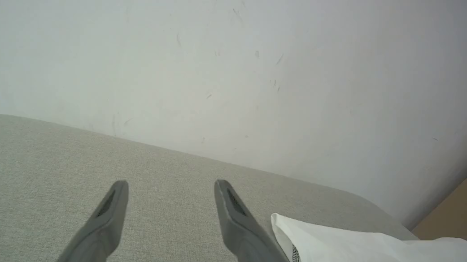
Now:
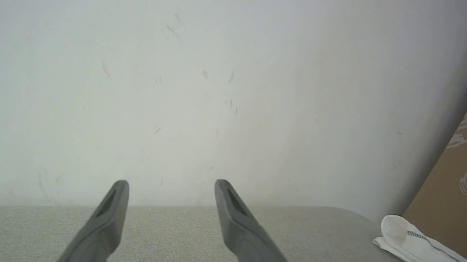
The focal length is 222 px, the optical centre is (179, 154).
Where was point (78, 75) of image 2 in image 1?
[156, 43]
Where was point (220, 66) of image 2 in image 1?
[269, 49]
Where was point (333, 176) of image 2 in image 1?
[358, 166]
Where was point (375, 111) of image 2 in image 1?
[413, 112]
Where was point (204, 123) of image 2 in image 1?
[247, 97]
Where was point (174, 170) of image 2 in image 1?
[214, 132]
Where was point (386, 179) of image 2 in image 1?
[412, 181]
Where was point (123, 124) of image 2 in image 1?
[182, 87]
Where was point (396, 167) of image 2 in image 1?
[425, 172]
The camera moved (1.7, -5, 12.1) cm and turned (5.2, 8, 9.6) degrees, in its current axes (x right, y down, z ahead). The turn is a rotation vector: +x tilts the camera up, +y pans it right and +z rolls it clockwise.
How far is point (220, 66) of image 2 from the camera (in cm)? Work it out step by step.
Same point in image 1: (269, 49)
Lens distortion: small
Without the rotation = (269, 49) rotated by (-5.2, -8, -9.6) degrees = (217, 66)
Parallax in x = 217 - 220 = -3 px, too small to triangulate
Depth by eye: about 45.1 cm
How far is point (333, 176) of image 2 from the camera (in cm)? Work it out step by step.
Same point in image 1: (358, 166)
Lens distortion: too large to triangulate
Depth by eye: about 68.1 cm
